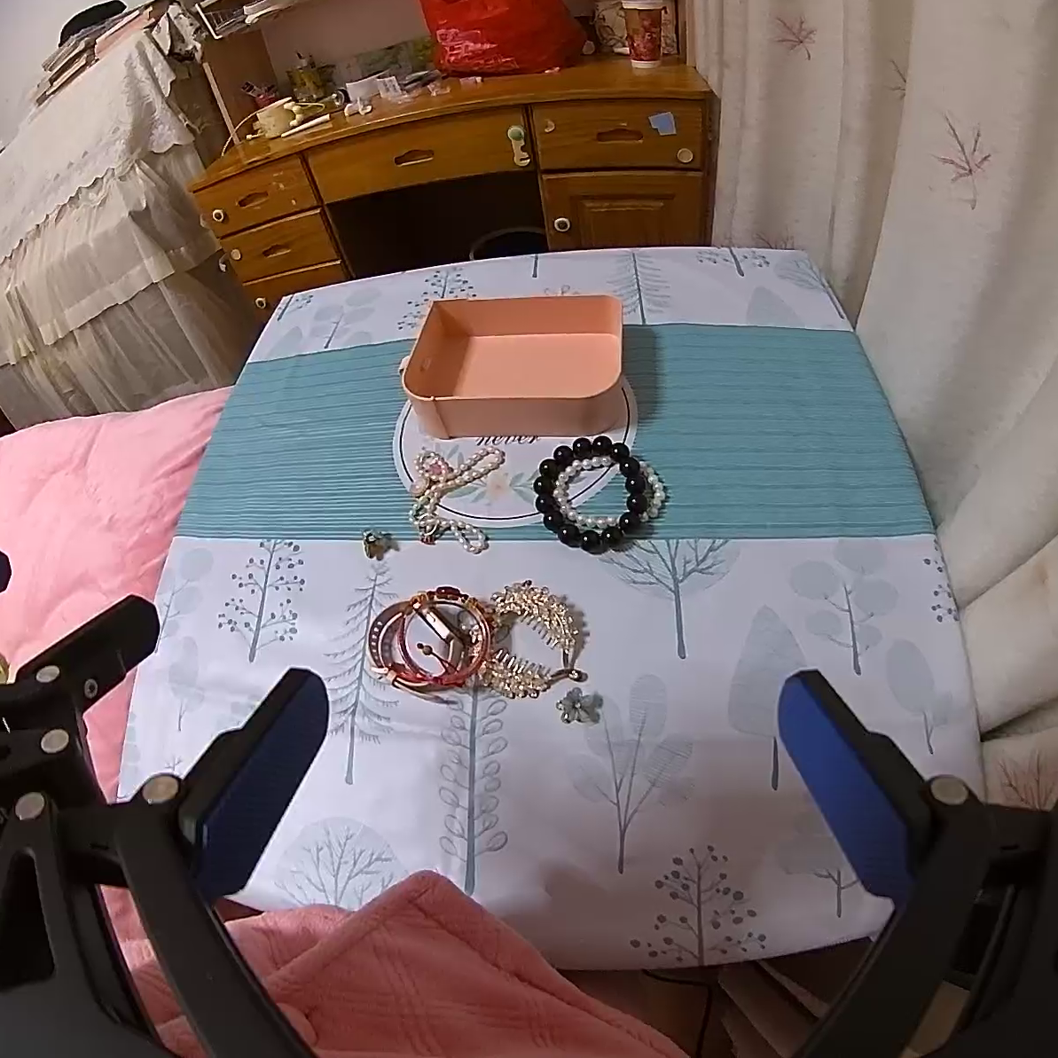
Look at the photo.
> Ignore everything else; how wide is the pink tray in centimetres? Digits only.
18.8
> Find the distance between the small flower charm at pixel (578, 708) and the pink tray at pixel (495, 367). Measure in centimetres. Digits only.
30.6
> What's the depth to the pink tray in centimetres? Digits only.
47.8
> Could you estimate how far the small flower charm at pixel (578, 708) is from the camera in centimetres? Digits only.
32.0
